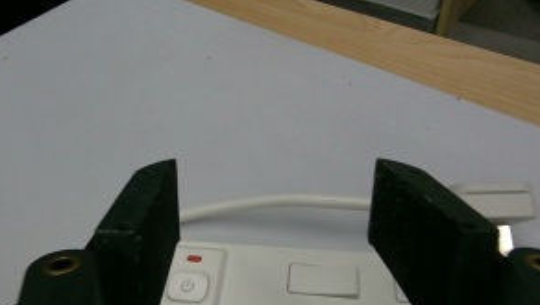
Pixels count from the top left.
power button pixel: (189, 285)
deeper of the surface at (531, 52) and the surface at (319, 135): The surface at (531, 52).
the surface at (119, 89) camera distance: 12.6 in.
